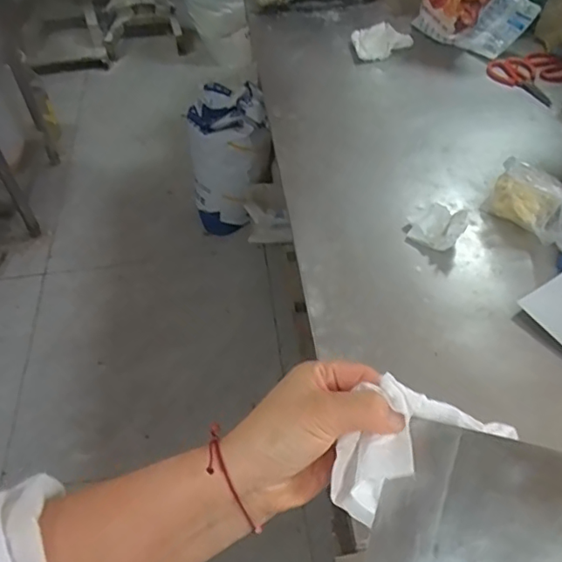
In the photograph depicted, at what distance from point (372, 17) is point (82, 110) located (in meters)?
1.225

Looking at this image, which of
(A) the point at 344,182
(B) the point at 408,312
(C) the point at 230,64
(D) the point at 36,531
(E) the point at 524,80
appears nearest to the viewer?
(D) the point at 36,531

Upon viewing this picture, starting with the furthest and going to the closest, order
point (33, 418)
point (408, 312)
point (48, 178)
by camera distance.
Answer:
point (48, 178)
point (33, 418)
point (408, 312)

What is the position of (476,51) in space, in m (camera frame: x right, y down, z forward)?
(0.394, -0.461, 1.101)

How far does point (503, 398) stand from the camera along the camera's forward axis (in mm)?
669

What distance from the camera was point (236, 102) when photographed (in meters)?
1.556

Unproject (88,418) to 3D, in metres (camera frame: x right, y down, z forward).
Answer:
(-0.527, 0.376, 1.498)

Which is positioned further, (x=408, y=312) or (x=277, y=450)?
(x=408, y=312)

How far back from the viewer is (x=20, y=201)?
5.063 feet

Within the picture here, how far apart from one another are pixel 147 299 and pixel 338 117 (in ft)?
2.820

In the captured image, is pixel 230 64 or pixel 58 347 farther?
pixel 230 64

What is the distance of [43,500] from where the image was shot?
31.1 cm

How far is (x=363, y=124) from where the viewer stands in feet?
3.250

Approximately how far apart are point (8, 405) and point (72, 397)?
15.6 cm

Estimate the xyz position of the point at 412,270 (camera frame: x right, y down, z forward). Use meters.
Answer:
(0.190, -0.014, 0.791)

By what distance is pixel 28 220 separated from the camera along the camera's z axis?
1.597m

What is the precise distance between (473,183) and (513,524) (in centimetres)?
73.2

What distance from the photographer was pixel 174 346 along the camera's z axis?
158.6 cm

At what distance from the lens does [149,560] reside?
294 millimetres

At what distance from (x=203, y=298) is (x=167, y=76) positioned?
2.902 feet

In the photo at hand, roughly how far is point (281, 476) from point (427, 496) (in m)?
0.077

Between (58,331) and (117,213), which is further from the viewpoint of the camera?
(117,213)

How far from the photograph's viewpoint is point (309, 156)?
0.954 m
